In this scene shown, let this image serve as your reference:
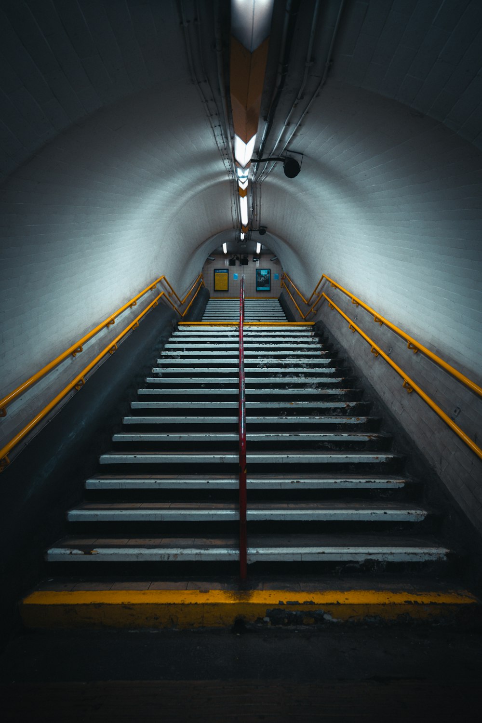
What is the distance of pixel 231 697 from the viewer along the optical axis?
1500 millimetres

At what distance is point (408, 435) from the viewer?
2941mm

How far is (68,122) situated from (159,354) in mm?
3249

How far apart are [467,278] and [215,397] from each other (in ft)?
9.08

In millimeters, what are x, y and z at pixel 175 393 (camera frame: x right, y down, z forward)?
(-830, 398, 3807)

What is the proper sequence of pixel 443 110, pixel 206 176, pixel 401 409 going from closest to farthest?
pixel 443 110, pixel 401 409, pixel 206 176

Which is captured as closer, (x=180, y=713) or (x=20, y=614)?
(x=180, y=713)

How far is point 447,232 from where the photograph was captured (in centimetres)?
237

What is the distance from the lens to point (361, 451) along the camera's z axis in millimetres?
3059

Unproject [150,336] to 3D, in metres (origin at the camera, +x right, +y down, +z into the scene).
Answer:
(-1.38, -0.39, 4.60)

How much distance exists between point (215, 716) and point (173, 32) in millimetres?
3823

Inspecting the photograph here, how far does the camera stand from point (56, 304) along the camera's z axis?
9.11 ft

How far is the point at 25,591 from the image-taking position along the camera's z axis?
1977mm

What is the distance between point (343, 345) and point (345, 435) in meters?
2.01

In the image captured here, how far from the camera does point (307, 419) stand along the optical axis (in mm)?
3295

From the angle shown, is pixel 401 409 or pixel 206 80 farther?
pixel 401 409

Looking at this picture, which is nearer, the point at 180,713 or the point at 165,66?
the point at 180,713

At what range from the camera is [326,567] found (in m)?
2.12

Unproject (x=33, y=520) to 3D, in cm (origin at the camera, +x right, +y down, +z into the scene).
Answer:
(-147, 113, 214)

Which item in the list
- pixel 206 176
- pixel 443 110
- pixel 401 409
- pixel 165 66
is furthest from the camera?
pixel 206 176

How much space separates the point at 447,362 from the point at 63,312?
3.55 meters

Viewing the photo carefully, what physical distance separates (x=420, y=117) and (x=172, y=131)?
7.44 ft

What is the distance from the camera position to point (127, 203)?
3441 millimetres
